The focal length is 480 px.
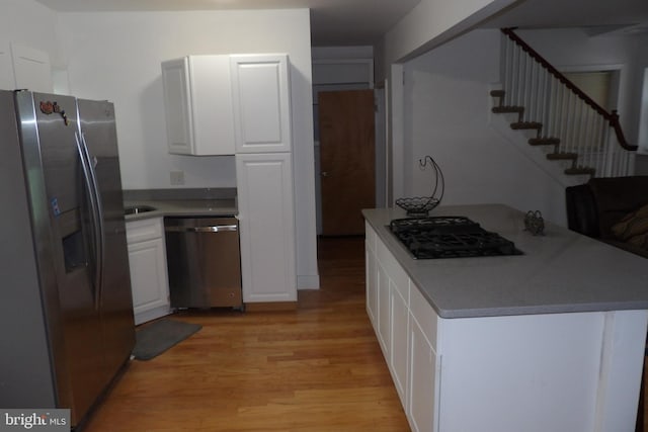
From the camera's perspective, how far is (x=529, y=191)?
5734 mm

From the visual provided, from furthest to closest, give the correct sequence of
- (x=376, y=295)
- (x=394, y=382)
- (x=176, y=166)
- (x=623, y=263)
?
1. (x=176, y=166)
2. (x=376, y=295)
3. (x=394, y=382)
4. (x=623, y=263)

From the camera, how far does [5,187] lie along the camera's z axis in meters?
2.09

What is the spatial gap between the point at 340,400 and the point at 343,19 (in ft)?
11.2

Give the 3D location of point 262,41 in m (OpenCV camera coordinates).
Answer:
(-0.52, -1.49, 4.10)

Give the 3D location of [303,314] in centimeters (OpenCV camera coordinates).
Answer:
(-17, 81, 396)

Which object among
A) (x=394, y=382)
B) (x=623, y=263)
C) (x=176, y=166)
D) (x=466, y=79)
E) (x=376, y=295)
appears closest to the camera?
(x=623, y=263)

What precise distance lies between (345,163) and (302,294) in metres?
2.54

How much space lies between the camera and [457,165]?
5.64 metres

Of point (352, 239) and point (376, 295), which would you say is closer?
point (376, 295)

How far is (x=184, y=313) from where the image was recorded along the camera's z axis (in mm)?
4016

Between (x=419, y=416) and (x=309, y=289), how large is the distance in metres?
2.54

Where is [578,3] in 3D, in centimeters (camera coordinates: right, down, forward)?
(230, -192, 435)

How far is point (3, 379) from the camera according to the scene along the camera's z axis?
2.27 meters

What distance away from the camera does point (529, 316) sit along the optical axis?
1.76 meters

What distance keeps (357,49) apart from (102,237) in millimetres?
4857

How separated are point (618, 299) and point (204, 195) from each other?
340 cm

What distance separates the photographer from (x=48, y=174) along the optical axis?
2182 millimetres

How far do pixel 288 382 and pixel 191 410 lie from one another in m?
0.58

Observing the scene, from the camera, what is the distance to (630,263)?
2.17 metres

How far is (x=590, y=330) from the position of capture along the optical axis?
1.79m

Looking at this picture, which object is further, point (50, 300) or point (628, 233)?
point (628, 233)

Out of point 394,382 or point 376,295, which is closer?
point 394,382
